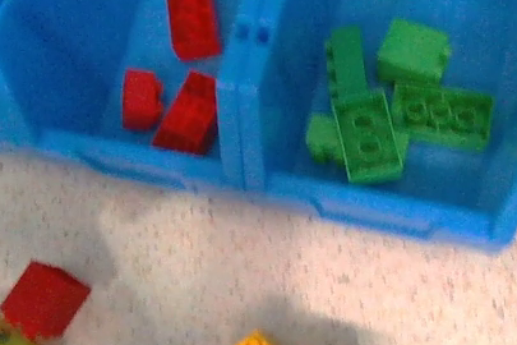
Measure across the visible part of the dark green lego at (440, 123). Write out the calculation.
True size ≈ 3.6 cm
Opposite edges: (437, 144), (446, 88)
Size in pixels = √((446 − 437)² + (144 − 88)²) = 57 px
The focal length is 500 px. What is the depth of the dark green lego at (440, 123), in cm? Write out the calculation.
Distance from the camera = focal length × true size ÷ size in pixels = 500 × 3.6 ÷ 57 = 31.6 cm
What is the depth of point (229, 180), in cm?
29.0
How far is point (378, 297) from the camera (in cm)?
32.6
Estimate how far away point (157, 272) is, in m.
0.346
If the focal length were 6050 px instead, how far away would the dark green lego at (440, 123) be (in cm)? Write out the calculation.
Distance from the camera = focal length × true size ÷ size in pixels = 6050 × 3.6 ÷ 57 = 382.1 cm
